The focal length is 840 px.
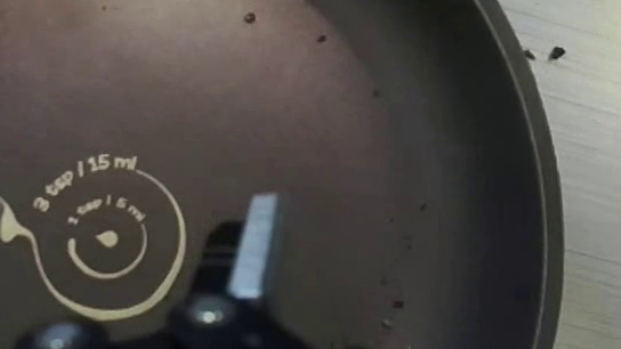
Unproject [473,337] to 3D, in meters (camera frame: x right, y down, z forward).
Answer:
(0.060, 0.060, 0.308)

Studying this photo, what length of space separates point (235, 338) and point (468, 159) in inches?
8.43

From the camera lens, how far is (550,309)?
0.28 meters

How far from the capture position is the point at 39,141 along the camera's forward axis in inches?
12.93

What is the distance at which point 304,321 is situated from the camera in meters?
0.33

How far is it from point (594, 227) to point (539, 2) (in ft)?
0.31

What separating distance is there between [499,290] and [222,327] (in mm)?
203

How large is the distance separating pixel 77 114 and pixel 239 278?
8.63 inches

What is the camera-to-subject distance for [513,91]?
276mm

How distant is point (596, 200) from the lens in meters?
0.33

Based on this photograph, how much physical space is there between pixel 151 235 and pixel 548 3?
0.600 feet

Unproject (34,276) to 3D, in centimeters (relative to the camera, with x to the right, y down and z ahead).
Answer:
(-10.5, 3.9, 33.0)

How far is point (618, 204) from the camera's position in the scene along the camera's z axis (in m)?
0.33

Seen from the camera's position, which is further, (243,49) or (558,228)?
(243,49)

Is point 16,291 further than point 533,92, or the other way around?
point 16,291

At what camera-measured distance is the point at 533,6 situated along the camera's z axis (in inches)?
13.06

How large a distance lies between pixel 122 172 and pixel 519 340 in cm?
16.1

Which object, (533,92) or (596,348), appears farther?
(596,348)

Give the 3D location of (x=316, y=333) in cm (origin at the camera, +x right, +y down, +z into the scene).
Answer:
(0.3, 6.2, 32.9)

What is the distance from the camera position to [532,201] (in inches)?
11.05

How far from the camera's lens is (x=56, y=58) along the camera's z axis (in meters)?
0.33
